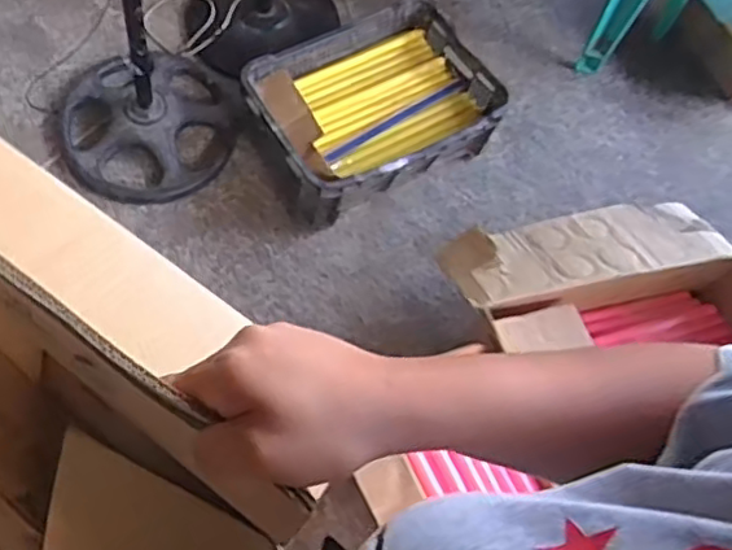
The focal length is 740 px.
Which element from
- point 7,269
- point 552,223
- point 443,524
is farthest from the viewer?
point 552,223

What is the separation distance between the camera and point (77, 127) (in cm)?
159.7

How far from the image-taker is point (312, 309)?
1.55 meters

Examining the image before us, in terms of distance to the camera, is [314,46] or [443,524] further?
[314,46]

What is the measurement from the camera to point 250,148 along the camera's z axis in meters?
1.67

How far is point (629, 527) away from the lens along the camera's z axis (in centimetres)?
26.6

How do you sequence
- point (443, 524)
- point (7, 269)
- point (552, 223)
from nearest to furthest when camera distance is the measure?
1. point (443, 524)
2. point (7, 269)
3. point (552, 223)

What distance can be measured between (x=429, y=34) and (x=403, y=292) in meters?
0.63

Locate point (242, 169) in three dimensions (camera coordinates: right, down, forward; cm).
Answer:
(-28.9, -24.8, 167.6)

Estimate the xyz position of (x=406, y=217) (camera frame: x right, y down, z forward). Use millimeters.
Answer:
(80, -135, 1685)

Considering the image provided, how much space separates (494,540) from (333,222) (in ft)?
4.46

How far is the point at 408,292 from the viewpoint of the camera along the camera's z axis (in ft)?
5.30

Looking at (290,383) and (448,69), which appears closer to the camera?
(290,383)

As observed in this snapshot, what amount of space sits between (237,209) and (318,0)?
630 millimetres

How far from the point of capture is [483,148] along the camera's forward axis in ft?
5.85

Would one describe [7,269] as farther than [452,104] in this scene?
No

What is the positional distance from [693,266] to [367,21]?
84.1 cm

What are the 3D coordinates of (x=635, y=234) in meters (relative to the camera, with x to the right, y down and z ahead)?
(0.498, -0.088, 1.514)

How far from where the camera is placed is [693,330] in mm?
1574

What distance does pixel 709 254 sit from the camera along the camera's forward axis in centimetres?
149.7

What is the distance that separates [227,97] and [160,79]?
0.537 ft

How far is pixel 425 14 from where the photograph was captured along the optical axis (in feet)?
5.67

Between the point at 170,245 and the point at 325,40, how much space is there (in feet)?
1.90
